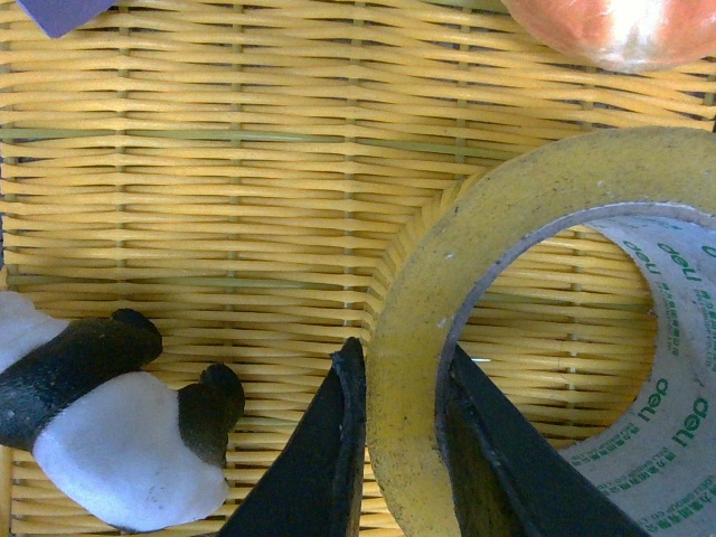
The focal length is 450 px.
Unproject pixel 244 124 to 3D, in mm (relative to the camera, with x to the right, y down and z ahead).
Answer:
(-34, -46, 135)

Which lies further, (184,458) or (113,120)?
(113,120)

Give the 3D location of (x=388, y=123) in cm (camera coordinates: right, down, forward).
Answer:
(1.0, -4.6, 13.7)

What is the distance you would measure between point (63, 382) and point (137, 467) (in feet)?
0.080

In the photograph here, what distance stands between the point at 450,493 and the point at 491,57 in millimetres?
121

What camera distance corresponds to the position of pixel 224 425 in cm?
12.0

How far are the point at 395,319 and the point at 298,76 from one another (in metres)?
0.085

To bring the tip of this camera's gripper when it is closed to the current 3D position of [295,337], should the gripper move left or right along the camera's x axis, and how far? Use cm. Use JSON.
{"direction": "left", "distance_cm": 3.0}

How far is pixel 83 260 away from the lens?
0.135m

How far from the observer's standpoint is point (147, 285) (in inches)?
5.37

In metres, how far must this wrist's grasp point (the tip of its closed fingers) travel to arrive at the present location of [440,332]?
0.016

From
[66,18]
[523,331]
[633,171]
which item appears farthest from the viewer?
[523,331]

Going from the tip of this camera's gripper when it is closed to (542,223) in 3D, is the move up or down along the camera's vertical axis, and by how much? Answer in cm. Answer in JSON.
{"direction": "up", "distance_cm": 2.9}

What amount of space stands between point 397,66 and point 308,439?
112mm

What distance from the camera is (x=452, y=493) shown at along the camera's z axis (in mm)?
93

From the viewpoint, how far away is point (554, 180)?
0.286 ft

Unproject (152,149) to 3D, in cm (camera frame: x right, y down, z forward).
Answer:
(-6.1, -3.8, 13.3)

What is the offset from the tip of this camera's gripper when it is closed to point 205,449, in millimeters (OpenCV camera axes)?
(-48, 25, 8)

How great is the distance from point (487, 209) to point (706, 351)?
89 millimetres

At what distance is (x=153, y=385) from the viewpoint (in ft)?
0.363

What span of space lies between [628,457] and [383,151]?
0.385ft

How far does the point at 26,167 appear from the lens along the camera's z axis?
0.131 meters

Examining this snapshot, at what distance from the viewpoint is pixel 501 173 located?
0.288 feet

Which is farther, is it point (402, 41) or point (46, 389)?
point (402, 41)

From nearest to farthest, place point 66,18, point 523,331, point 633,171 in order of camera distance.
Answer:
point 633,171
point 66,18
point 523,331

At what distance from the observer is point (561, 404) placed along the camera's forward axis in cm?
14.7

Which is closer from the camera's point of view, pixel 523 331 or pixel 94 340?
pixel 94 340
